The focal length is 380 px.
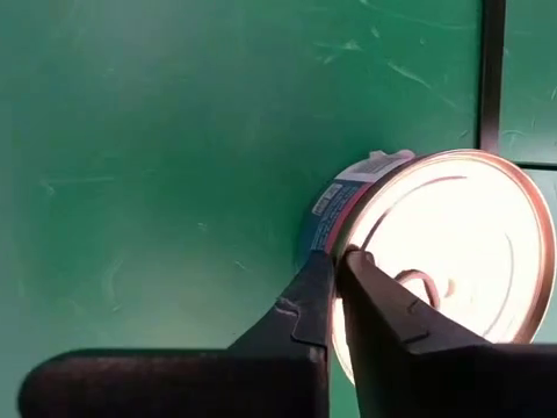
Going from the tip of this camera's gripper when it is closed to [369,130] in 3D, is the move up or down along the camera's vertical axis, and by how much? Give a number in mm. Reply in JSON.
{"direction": "up", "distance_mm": 45}

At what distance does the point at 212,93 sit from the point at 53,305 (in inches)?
3.05

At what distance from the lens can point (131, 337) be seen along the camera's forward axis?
122 mm

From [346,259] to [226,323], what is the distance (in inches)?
2.12

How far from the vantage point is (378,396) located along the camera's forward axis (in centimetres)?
7.0

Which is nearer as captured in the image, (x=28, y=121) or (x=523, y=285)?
(x=28, y=121)

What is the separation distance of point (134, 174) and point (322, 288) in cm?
6.5

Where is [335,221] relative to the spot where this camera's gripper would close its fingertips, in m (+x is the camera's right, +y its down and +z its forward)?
(-0.002, -0.015, 0.001)

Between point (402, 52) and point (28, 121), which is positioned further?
point (402, 52)

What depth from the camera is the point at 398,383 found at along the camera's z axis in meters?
0.06

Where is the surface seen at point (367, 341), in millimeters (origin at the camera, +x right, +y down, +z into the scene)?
(18, 27, 76)

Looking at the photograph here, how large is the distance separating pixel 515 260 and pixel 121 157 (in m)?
0.13

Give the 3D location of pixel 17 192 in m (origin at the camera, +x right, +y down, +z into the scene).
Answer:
(-0.069, -0.004, 0.105)

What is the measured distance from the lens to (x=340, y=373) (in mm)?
145

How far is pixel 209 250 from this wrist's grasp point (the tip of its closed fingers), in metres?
0.04

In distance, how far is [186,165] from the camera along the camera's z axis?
114mm

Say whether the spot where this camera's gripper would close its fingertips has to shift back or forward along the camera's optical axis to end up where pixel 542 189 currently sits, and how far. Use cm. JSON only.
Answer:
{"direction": "forward", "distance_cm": 4.2}

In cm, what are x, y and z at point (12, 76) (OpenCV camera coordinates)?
(-6.7, -3.3, 9.9)

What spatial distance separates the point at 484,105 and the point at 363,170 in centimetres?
5.8

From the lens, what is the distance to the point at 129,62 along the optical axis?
0.344 ft

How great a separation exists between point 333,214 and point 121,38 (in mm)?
75

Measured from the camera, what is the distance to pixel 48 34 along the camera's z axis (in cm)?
9.9

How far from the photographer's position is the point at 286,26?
112mm

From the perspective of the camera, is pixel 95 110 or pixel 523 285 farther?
pixel 523 285

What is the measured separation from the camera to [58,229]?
11.0cm
